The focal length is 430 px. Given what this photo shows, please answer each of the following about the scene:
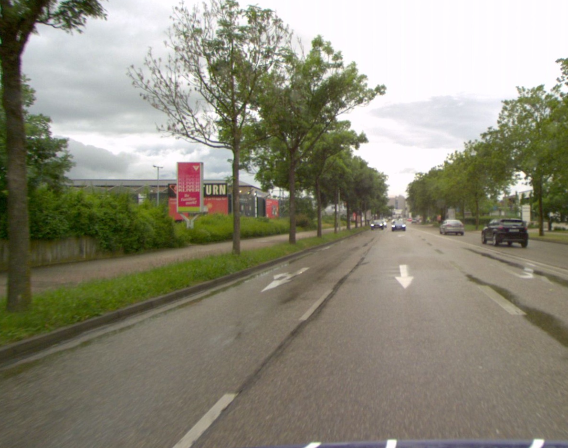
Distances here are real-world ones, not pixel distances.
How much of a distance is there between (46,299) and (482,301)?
7.93 m

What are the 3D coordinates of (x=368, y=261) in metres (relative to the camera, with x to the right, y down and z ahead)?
(3.47, 1.48, 16.91)

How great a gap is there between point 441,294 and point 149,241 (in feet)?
51.3

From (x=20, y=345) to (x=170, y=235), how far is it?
1682cm

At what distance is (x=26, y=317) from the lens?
24.5ft

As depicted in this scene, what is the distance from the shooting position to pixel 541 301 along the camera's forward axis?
7.36 metres

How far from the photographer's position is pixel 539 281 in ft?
32.2

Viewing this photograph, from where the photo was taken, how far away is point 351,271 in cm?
1370

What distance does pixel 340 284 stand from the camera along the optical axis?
11426mm

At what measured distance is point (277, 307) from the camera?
29.1ft

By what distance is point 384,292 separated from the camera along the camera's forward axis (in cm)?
962

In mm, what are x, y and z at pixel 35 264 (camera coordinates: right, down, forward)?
(-7337, 1252, 16015)

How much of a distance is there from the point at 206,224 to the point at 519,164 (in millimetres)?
24213

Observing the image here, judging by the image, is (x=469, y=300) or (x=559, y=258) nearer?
(x=469, y=300)

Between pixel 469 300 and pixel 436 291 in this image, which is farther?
pixel 436 291

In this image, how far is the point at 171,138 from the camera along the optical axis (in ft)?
48.0

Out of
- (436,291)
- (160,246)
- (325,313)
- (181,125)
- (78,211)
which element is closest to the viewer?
(325,313)

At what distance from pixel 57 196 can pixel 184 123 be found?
4.32 metres

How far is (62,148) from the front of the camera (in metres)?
14.6

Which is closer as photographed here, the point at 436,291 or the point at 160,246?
the point at 436,291

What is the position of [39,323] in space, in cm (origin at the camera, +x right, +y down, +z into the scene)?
(-337, 145, 747)

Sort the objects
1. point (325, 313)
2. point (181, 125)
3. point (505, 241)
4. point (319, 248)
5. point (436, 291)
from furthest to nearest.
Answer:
point (319, 248) → point (505, 241) → point (181, 125) → point (436, 291) → point (325, 313)

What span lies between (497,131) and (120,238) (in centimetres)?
2720
